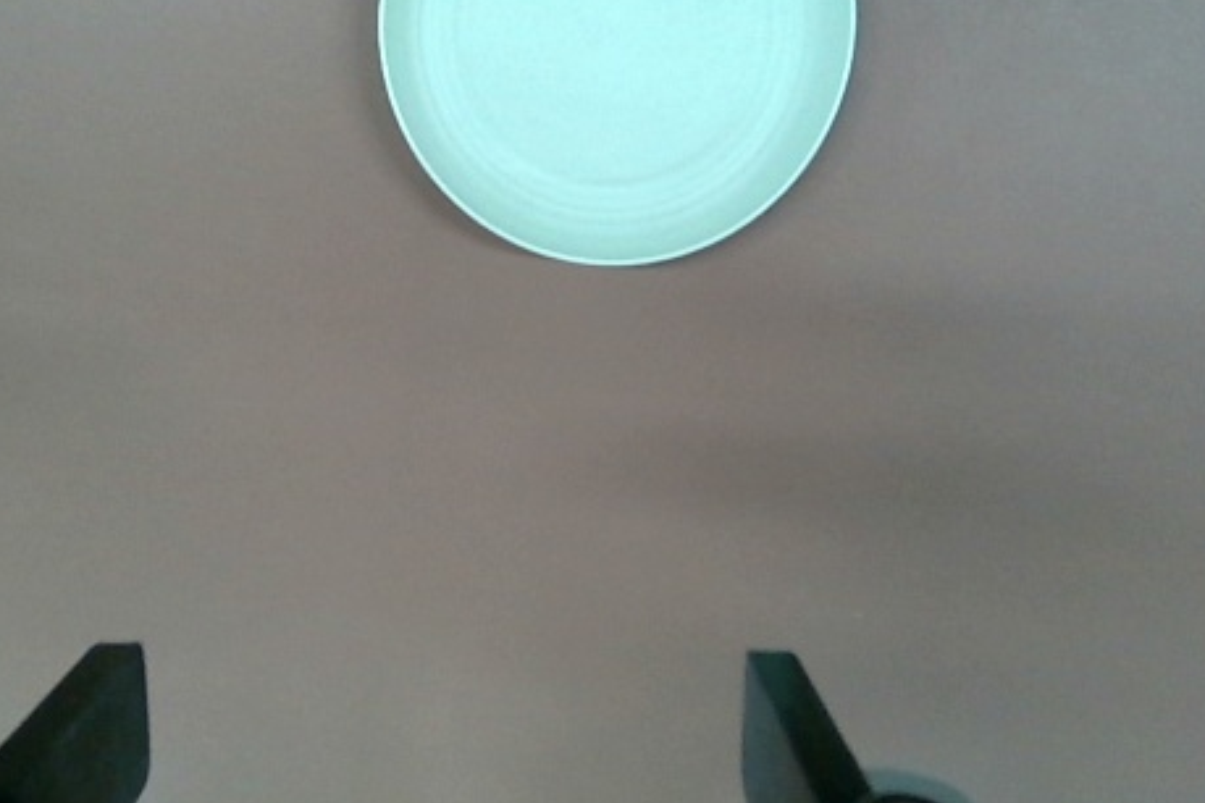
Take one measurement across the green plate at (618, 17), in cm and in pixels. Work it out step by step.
Physical size ≈ 23.0 cm
Edges: (376, 19), (857, 19)
Size in pixels = 857 − 376 = 481 px
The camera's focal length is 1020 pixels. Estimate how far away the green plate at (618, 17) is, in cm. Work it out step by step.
Depth = focal length × physical size ÷ size in pixels = 1020 × 23.0 ÷ 481 = 48.8 cm
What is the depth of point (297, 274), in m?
0.536
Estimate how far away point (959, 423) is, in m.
0.553
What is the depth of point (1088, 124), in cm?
51.2
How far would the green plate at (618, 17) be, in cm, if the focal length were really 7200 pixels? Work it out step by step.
Depth = focal length × physical size ÷ size in pixels = 7200 × 23.0 ÷ 481 = 344.3 cm
